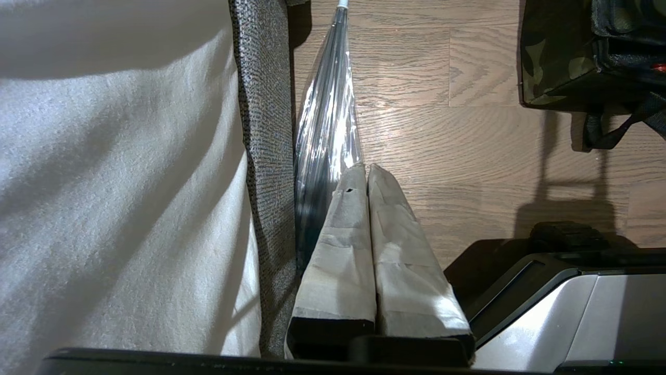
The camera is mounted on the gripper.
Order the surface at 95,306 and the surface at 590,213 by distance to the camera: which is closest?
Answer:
In this photo, of the surface at 95,306 and the surface at 590,213, the one closer to the camera is the surface at 95,306.
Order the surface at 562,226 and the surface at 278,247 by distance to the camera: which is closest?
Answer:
In this photo, of the surface at 562,226 and the surface at 278,247, the one closer to the camera is the surface at 278,247.
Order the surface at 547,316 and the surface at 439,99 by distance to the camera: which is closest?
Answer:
In this photo, of the surface at 547,316 and the surface at 439,99, the one closer to the camera is the surface at 547,316.
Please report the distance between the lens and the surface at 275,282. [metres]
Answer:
The picture puts the surface at 275,282 at a depth of 0.355 m.
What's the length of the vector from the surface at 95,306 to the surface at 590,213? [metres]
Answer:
Measured in 3D, the distance from the surface at 95,306 to the surface at 590,213 is 0.730 m.
